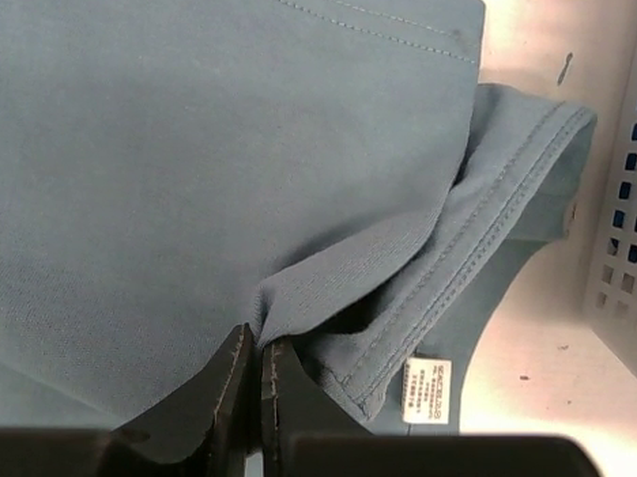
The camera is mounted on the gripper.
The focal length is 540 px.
- whats closer to the camera the spot at pixel [150, 415] or the spot at pixel [575, 169]
= spot at pixel [150, 415]
- Can you tell how far the spot at pixel [18, 124] is from the camera (centimetres)?
= 18.0
- More than 44cm between the camera and the spot at pixel [550, 231]?
= no
